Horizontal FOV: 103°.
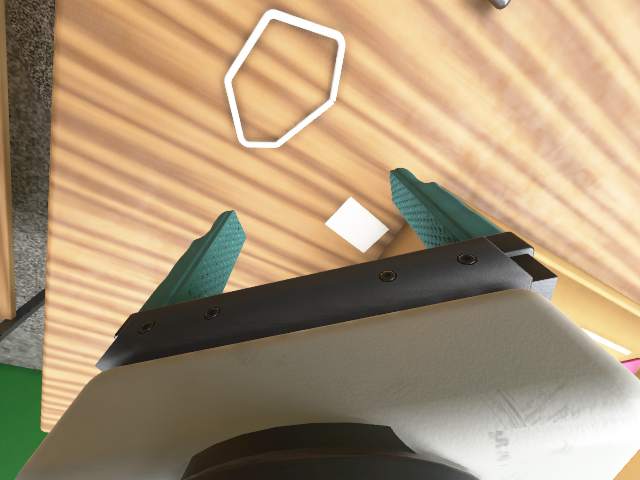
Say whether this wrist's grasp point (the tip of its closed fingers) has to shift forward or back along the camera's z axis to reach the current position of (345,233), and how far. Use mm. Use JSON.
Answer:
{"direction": "forward", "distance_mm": 235}

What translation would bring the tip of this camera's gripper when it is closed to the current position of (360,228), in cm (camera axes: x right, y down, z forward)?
(7.0, 0.6, 23.2)

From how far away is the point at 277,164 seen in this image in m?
0.36

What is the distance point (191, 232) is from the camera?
1.321ft

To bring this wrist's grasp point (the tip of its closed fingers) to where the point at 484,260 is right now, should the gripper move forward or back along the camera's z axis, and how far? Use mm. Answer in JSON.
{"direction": "back", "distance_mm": 119}

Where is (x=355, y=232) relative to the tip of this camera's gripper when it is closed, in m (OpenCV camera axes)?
(0.062, 0.012, 0.235)

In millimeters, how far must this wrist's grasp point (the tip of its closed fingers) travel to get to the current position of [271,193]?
211

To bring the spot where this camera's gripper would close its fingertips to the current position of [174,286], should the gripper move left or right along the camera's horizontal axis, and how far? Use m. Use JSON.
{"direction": "left", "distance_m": 0.059}

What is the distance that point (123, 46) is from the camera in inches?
11.12

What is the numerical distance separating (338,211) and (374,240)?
83mm

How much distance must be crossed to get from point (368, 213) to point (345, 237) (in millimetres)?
54

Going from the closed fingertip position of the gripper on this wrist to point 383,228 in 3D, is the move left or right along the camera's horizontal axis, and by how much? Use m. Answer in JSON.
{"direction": "right", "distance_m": 0.108}

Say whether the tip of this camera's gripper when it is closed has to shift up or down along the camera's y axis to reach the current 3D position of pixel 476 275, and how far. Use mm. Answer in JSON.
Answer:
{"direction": "down", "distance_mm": 33}

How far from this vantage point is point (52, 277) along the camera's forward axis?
42.7 centimetres

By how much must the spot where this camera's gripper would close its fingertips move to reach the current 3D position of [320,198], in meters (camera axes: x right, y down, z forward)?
(0.005, -0.038, 0.204)

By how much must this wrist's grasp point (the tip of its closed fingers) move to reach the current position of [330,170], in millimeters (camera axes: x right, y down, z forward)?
(20, -75, 184)

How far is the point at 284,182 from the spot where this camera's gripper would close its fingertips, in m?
0.20

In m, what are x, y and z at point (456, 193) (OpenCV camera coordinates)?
(0.212, -0.072, 0.399)

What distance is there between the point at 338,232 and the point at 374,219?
61mm

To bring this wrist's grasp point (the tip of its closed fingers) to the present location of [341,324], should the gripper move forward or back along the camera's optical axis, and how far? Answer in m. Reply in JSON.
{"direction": "back", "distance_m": 0.125}
